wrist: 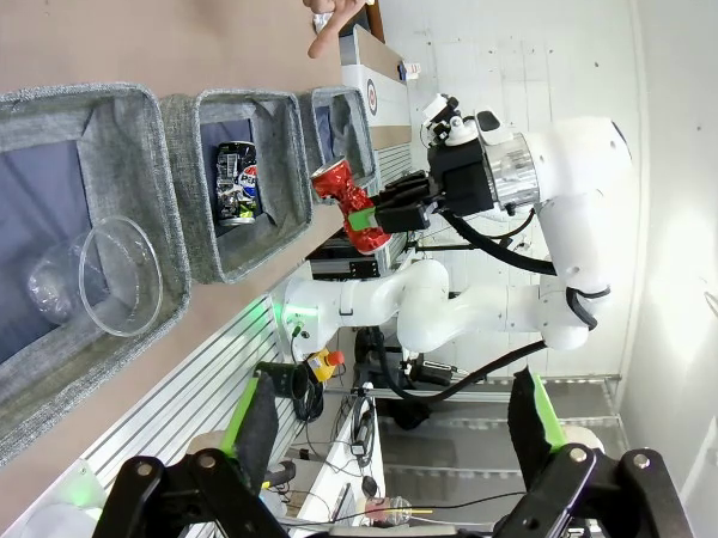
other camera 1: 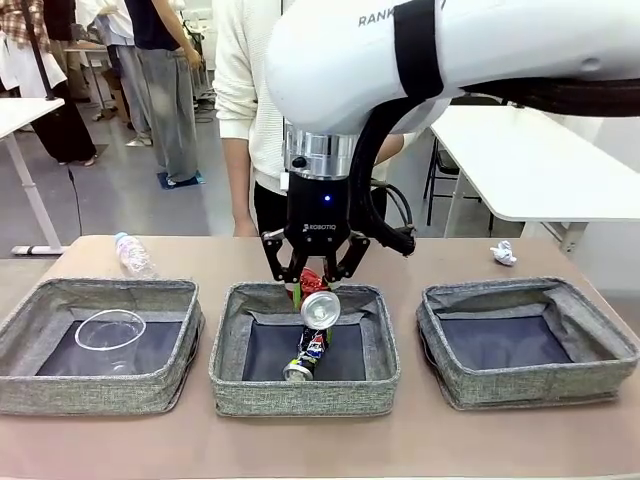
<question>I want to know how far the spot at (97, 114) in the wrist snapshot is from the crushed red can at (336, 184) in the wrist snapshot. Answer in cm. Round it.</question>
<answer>About 28 cm apart.</answer>
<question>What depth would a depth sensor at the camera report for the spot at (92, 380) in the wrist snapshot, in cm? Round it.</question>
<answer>It's about 28 cm away.</answer>
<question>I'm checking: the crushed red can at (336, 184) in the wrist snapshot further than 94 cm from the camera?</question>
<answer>No.</answer>
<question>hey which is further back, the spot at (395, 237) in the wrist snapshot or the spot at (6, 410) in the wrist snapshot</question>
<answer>The spot at (395, 237) in the wrist snapshot is the more distant one.</answer>
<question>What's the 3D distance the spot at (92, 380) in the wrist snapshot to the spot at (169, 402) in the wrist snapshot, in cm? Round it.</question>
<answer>The distance is about 42 cm.</answer>
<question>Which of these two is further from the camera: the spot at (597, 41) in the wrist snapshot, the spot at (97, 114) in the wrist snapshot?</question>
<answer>The spot at (597, 41) in the wrist snapshot is deeper.</answer>
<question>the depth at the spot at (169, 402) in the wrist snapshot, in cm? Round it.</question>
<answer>About 66 cm.</answer>
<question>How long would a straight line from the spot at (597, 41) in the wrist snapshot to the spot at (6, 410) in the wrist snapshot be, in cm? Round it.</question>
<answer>421 cm or so.</answer>
